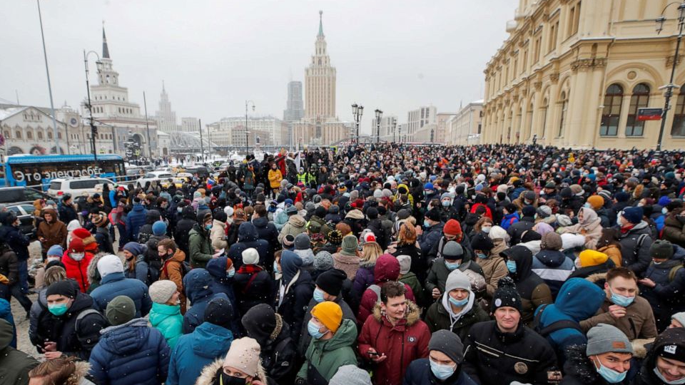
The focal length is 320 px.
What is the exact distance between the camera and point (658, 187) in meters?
7.65

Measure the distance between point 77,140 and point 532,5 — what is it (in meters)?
95.7

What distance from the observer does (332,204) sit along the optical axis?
699 cm

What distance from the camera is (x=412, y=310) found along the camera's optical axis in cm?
269

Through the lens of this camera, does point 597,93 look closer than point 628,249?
No

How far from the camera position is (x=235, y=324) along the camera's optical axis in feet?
12.8

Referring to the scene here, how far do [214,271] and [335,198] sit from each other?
4.82 meters

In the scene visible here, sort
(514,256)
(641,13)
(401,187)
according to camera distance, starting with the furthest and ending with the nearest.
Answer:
(641,13), (401,187), (514,256)

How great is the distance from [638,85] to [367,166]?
2223 centimetres

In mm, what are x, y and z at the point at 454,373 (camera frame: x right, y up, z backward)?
(732, -1190, -2066)

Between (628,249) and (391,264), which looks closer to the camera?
(391,264)

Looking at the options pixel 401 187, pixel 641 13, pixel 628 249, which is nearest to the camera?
pixel 628 249

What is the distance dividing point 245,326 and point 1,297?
342 centimetres

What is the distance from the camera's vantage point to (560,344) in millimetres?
2401

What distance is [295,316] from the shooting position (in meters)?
3.50

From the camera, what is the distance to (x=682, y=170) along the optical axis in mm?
10828

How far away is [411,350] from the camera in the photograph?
260 centimetres

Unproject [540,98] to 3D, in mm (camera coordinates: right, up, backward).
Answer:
(19064, 9015, -30642)

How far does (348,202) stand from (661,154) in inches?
731

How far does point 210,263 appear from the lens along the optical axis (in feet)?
12.0

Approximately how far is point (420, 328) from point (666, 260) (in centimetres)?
307

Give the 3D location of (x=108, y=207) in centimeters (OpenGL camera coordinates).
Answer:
(-796, -53, -1078)
